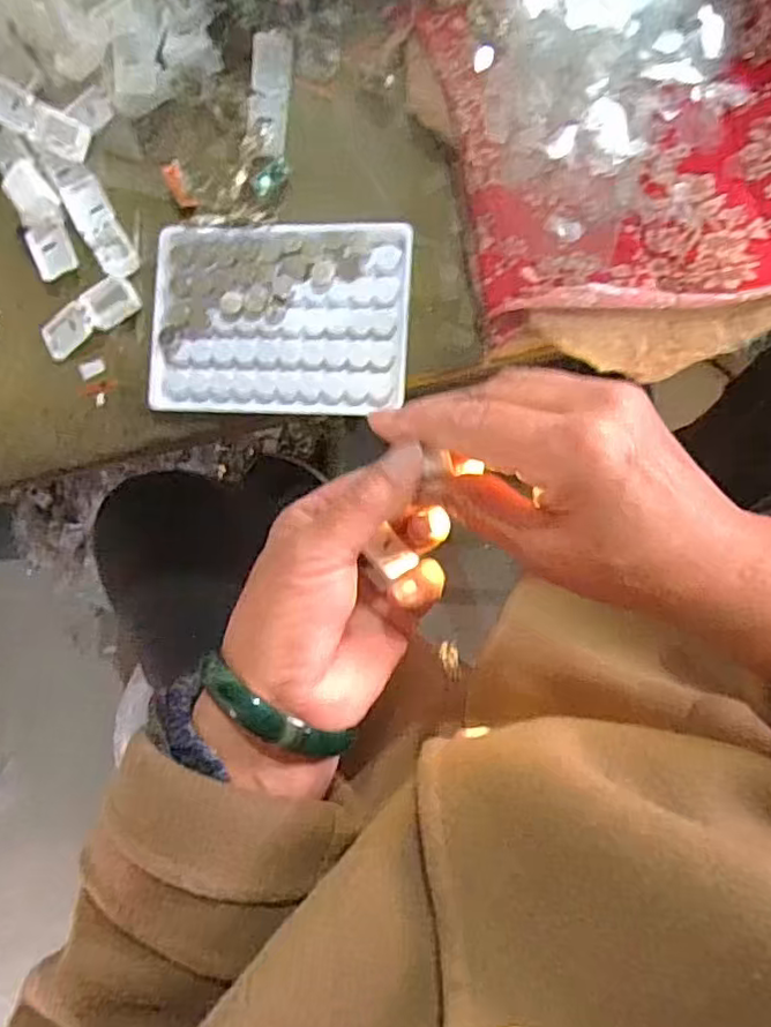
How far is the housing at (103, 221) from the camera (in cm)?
35.9
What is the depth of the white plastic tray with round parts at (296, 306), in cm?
34.7
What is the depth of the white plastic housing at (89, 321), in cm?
35.9
